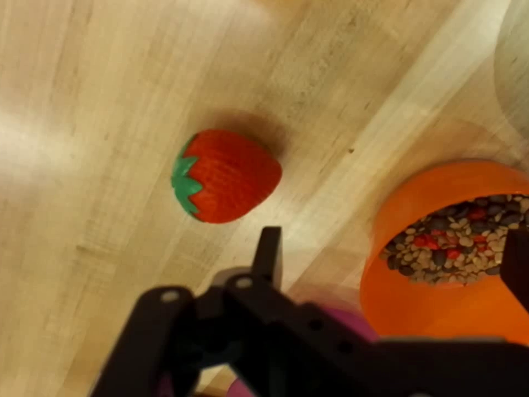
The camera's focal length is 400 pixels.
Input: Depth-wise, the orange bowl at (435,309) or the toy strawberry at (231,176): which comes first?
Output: the toy strawberry
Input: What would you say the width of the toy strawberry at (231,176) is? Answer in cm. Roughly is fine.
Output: approximately 4 centimeters
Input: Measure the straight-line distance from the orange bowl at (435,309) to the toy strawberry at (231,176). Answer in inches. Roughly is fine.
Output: approximately 6 inches
